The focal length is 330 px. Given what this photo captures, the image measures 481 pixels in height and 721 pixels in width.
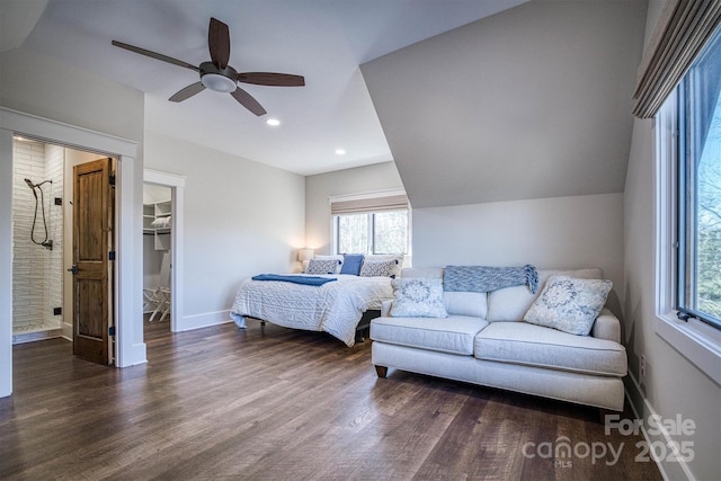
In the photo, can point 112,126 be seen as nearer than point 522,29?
No

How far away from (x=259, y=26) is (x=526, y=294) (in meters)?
3.01

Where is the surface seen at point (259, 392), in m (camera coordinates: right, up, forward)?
(-0.78, -1.17, 2.51)

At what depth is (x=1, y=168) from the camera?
2416 mm

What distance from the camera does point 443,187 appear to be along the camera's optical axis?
3.52m

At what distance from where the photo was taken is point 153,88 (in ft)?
10.4

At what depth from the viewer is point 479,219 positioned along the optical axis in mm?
3523

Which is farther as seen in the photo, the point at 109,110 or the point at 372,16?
the point at 109,110

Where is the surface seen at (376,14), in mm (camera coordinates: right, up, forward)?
(107, 1490, 2146)

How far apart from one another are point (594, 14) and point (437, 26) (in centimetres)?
95

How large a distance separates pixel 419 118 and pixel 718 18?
2.07 metres

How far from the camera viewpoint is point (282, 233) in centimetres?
608

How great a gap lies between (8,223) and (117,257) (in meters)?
0.79

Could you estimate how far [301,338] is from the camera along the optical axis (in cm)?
415

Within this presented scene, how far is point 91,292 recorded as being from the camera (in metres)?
3.32

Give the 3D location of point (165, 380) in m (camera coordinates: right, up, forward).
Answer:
(-1.65, -1.18, 2.76)

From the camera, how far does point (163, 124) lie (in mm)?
4031

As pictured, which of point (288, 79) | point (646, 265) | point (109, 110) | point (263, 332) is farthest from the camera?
point (263, 332)

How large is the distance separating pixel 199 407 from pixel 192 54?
2696 mm

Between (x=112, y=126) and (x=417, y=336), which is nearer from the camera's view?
(x=417, y=336)

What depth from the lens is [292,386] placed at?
2625mm

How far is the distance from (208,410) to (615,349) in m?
2.64

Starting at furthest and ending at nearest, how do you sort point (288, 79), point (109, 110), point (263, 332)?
point (263, 332) → point (109, 110) → point (288, 79)
